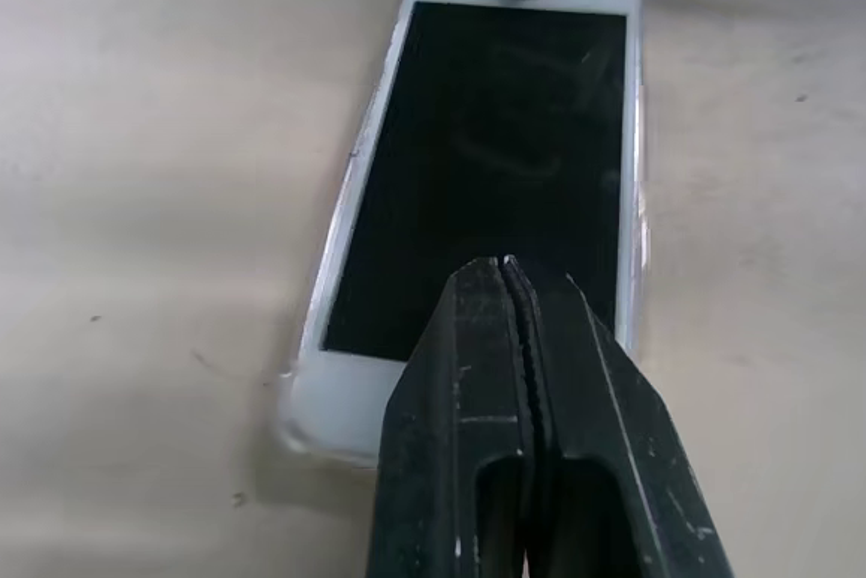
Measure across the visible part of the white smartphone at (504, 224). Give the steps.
Actual size ~ 6.2 cm
Opposite edges: (346, 175), (642, 267)
Size in pixels = sqrt((642 - 346)**2 + (267 - 175)**2) = 310 px
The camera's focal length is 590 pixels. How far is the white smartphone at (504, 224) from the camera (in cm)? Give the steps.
Depth = focal length * actual size / size in pixels = 590 * 6.2 / 310 = 11.8 cm
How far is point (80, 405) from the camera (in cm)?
10.3
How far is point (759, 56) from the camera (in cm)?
14.2
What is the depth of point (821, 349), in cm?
10.6
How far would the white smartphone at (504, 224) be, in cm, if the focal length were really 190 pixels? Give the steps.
Depth = focal length * actual size / size in pixels = 190 * 6.2 / 310 = 3.8 cm
